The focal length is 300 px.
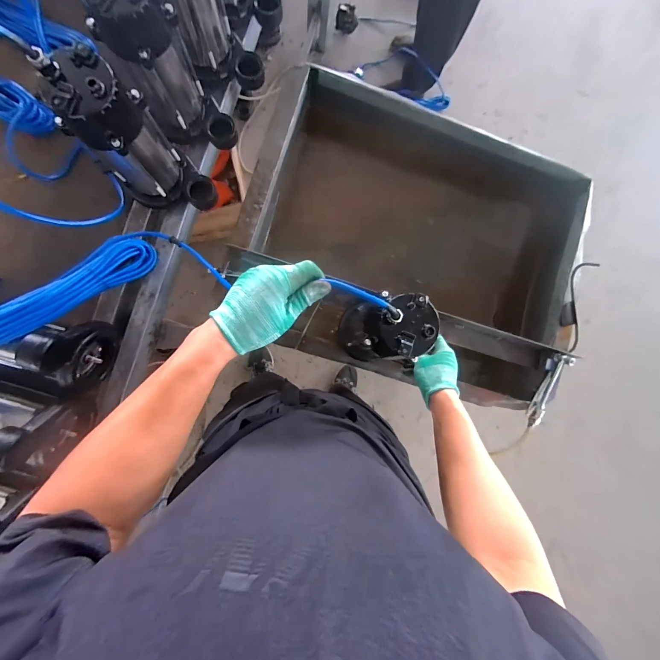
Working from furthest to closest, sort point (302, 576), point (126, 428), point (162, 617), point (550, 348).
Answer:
1. point (550, 348)
2. point (126, 428)
3. point (302, 576)
4. point (162, 617)

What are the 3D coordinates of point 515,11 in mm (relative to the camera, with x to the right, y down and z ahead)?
(867, -1487, 1403)

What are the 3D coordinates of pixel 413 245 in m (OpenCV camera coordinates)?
(0.226, -0.228, 0.812)

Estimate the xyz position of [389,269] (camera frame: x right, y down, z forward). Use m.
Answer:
(0.165, -0.169, 0.834)

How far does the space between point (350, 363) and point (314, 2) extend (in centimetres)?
147.5

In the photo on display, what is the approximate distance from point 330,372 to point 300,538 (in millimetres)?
1176

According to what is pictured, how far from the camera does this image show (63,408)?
0.49 metres

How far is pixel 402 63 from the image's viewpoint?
4.336 feet

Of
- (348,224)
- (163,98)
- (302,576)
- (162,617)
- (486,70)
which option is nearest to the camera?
(162,617)

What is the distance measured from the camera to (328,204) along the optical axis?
2.621 feet

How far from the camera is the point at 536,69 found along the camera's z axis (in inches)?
55.77

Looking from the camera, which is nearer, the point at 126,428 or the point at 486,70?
the point at 126,428

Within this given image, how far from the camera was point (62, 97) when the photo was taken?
0.35 m

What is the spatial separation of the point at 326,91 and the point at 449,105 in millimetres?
1050

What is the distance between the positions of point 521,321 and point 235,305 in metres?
0.76

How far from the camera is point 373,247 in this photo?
832 millimetres

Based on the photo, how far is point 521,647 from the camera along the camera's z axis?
174 millimetres

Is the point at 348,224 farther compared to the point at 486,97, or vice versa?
the point at 486,97

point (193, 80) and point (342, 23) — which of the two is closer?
point (193, 80)

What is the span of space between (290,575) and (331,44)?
185.3 centimetres

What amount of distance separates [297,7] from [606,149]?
1.56m

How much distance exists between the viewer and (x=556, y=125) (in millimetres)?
1483

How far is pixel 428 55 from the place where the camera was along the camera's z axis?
126.1cm
